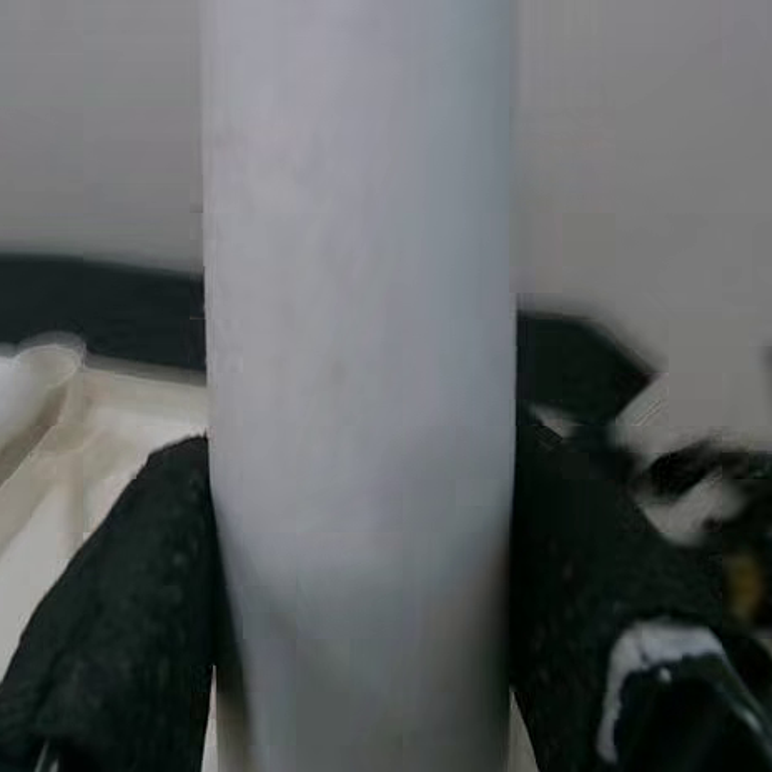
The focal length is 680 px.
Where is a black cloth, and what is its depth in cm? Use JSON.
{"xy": [108, 673], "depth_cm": 5.7}
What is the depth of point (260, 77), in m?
0.07
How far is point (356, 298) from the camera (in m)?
0.07
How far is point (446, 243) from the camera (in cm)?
6.7
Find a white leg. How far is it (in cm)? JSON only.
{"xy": [356, 128], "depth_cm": 6.4}
